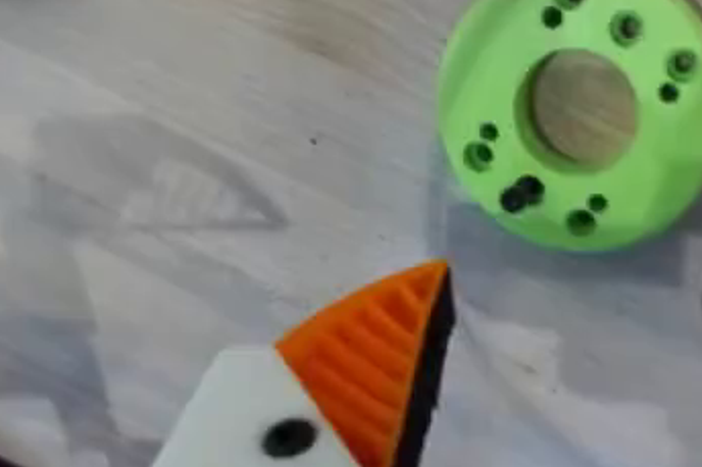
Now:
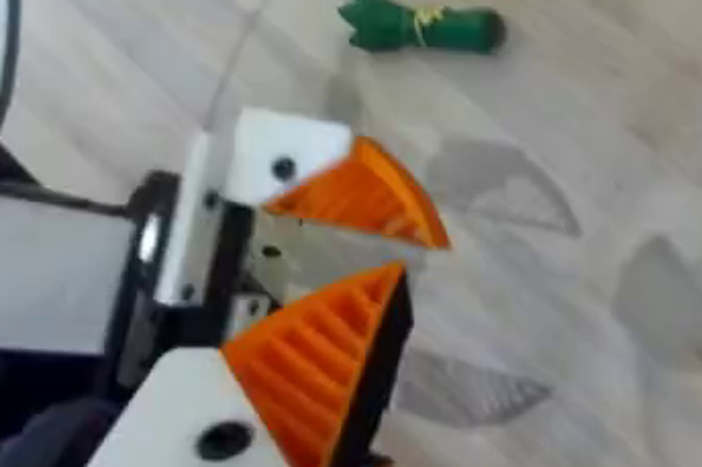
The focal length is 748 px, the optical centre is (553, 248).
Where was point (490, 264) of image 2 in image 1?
[180, 299]
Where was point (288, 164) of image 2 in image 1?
out of view
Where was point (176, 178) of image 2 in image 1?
out of view
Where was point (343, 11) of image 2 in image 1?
out of view
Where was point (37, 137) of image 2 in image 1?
out of view
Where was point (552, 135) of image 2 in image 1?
[186, 82]
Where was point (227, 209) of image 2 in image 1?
out of view
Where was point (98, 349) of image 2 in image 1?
out of view
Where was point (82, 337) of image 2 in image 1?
out of view
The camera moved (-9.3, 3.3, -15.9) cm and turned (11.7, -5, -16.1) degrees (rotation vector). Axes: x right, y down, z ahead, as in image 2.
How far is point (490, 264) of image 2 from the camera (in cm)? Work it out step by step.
Same point in image 1: (180, 299)
Lens distortion: small
Corrected for the turn = (180, 299) rotated by (-11.7, 5, 16.1) degrees = (230, 353)
Parallax in x = 230 - 490 = -260 px
Pixels from centre = 230 - 553 = -323 px
Depth = (focal length * move right - pixels from centre * move ahead) / parallax = (748 * (-9.3) - (-323) * (-15.9)) / (-260) = (-6956.4 - 5135.7) / (-260) = -12092.1 / (-260) = 46.5 cm
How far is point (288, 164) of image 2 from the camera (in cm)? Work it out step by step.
Same point in image 1: out of view, so can't triangulate
Depth ≈ 30.6 cm
